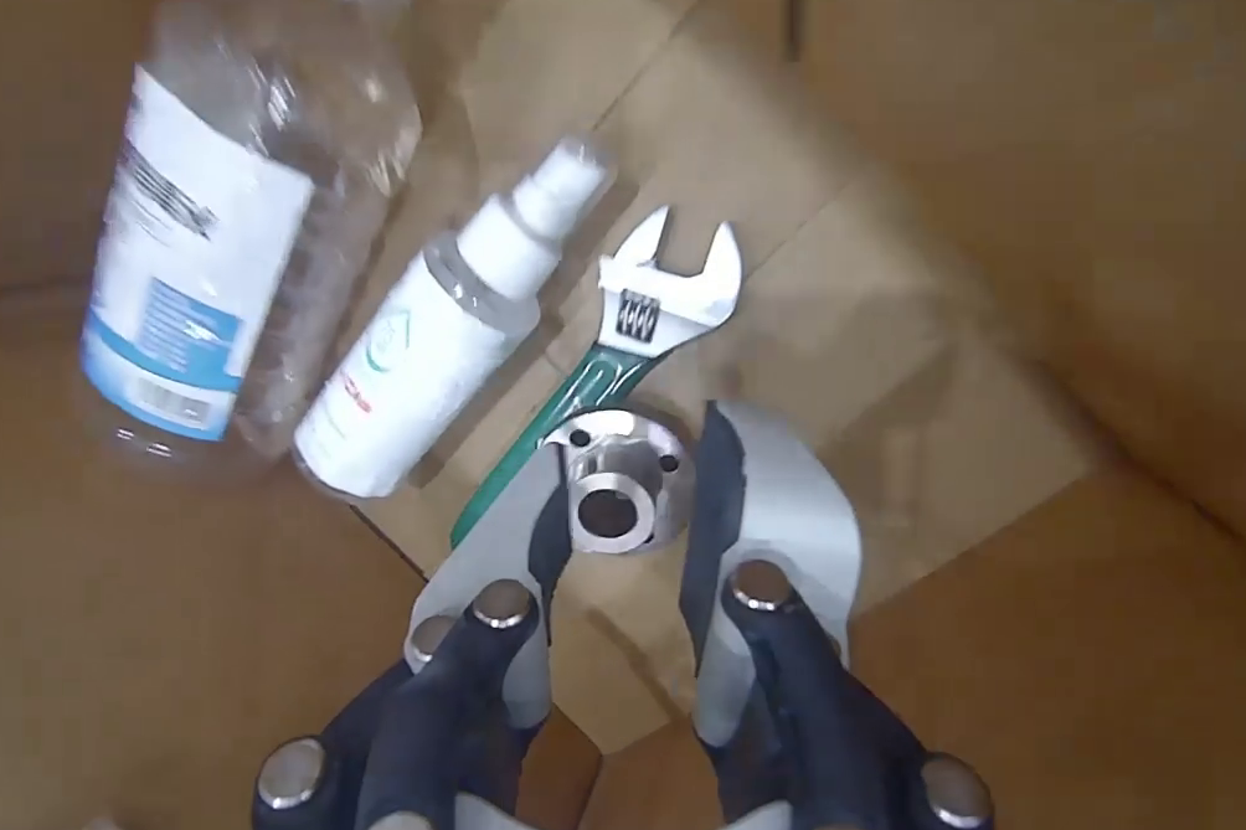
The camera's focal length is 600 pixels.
Operator: how wide would u say the small spray bottle is
Measure in cm. Number only.
Robot: 3.6
Operator: What is the direct line distance between the green wrench at (658,302) and the small spray bottle at (428,346)? Measure in cm. Number only.
Robot: 6.8
